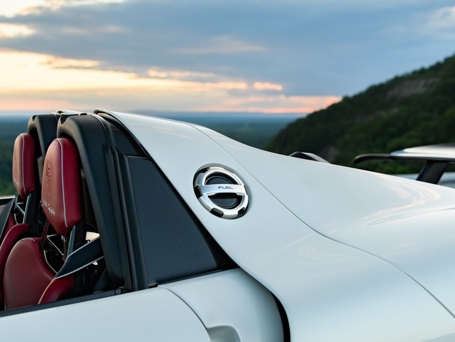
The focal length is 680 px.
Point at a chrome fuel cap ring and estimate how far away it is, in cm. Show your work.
Position in the image: (221, 192)
Edges: (197, 172), (245, 212)
Size in the image = √((245 − 197)² + (212 − 172)²) = 62 px
Physical size ≈ 15.9 cm
Depth = focal length × physical size / size in the image = 680 × 15.9 / 62 = 174.4 cm
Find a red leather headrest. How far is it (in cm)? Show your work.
Position in the image: (62, 185)
Edges: (60, 138), (62, 234)
Size in the image = √((62 − 60)² + (234 − 138)²) = 96 px
Physical size ≈ 25.6 cm
Depth = focal length × physical size / size in the image = 680 × 25.6 / 96 = 181.3 cm
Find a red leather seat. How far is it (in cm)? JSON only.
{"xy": [12, 227], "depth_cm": 240.7}
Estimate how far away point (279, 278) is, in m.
1.653
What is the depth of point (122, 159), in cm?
171.9
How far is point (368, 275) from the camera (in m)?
1.681
